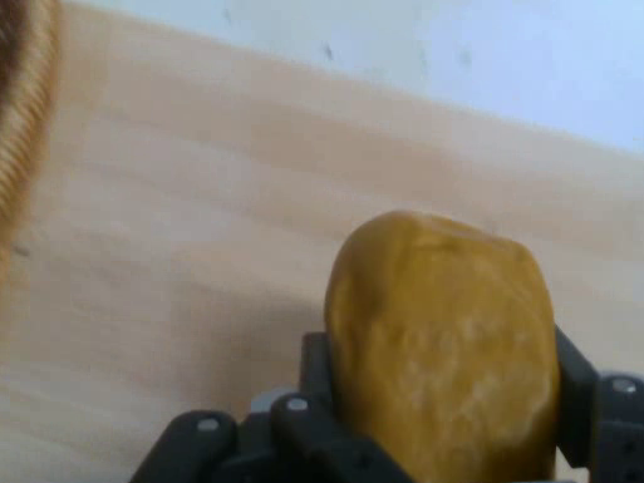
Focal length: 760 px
From the spot at pixel (640, 329), how far is the board near (178, 266) (millimeters)? No need to be exact. Write numbers in words. Answer none if you can't see it.
One hundred sixty-seven millimetres.
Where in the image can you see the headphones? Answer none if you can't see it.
none
How far back from the lens is the spot at pixel (332, 365) (millimeters)? No need to be exact. Write numbers in words.
One hundred sixty-one millimetres.
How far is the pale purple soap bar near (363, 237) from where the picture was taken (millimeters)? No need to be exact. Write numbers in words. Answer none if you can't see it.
none
Give an estimate of the distance between the spot at pixel (511, 164) and the spot at pixel (389, 246). (Unit: millimeters) No need to be exact. Write numbers in words.
One hundred forty-six millimetres.
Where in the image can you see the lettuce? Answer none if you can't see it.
none
